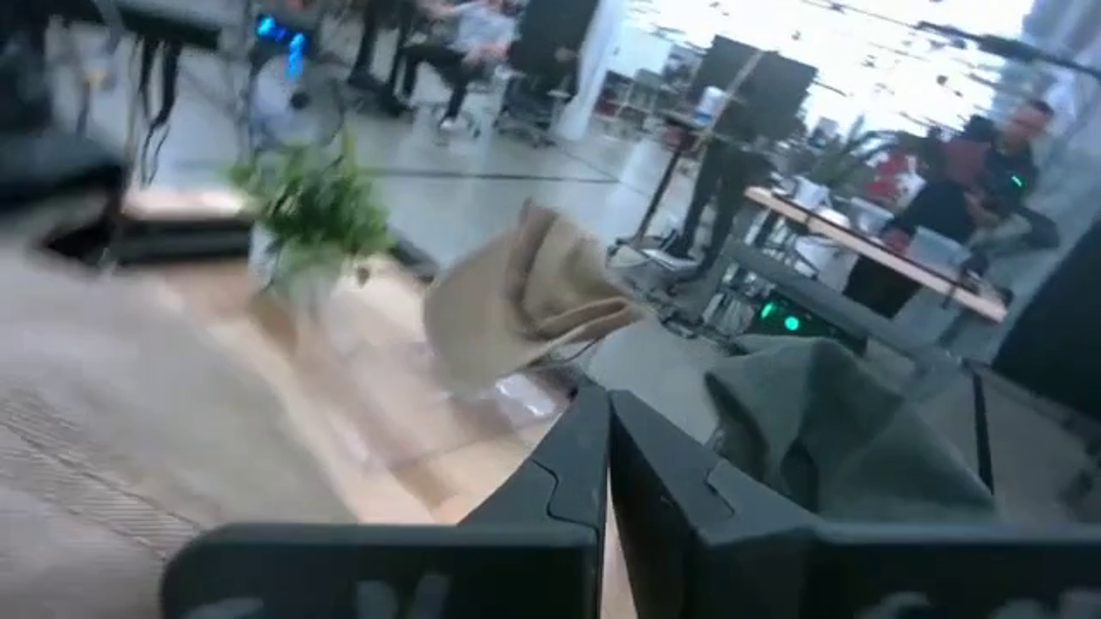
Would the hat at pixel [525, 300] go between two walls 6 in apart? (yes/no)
No.
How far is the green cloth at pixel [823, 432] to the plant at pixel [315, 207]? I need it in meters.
About 0.475 m apart.
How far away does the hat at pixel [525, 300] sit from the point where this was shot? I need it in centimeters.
Maybe 56.3 cm.
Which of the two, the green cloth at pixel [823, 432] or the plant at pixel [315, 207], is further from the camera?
The plant, it's more distant.
